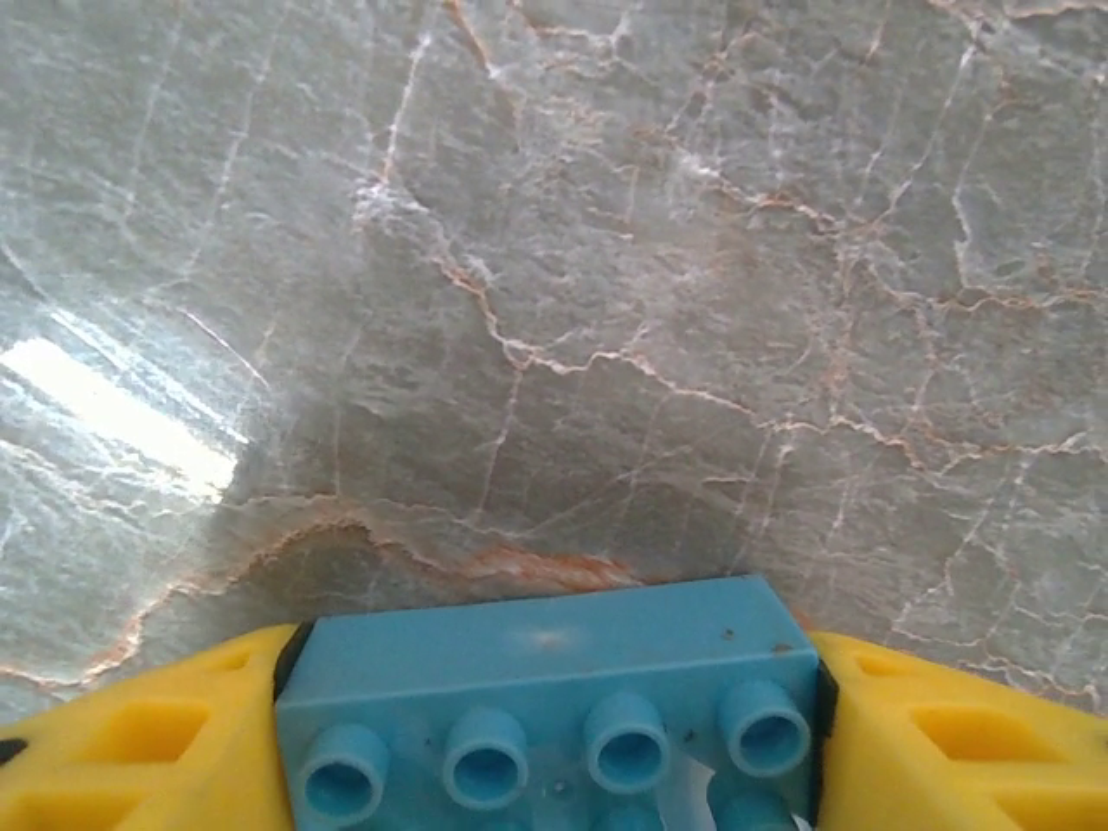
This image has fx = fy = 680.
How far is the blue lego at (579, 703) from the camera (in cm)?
7.7
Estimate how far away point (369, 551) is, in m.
0.09
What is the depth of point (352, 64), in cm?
7.8
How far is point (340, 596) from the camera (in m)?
0.09
